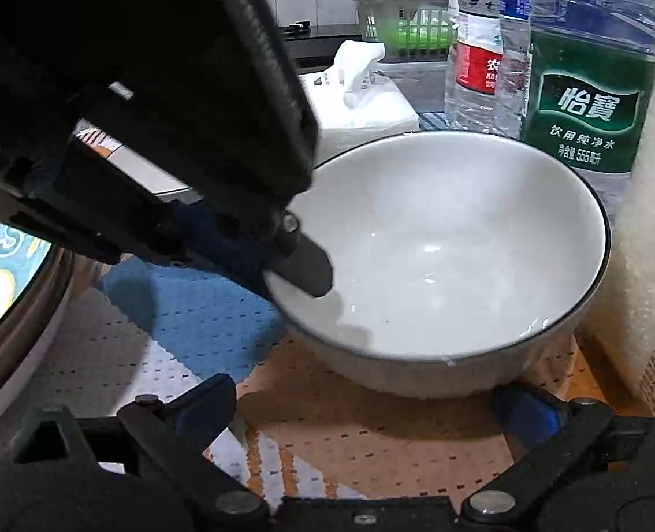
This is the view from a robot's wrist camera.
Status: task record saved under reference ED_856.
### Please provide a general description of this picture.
A white bowl with a dark rim is near black gripper parts on a table with a patterned covering, with a tissue pack and plastic bottles behind it.

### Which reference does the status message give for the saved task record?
The task record was saved under reference ED_856.

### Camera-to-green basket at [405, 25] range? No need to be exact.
Roughly 34cm

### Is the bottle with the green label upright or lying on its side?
Upright.

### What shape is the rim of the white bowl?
Round.

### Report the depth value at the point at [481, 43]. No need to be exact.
Roughly 24cm

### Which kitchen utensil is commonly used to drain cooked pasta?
A colander.

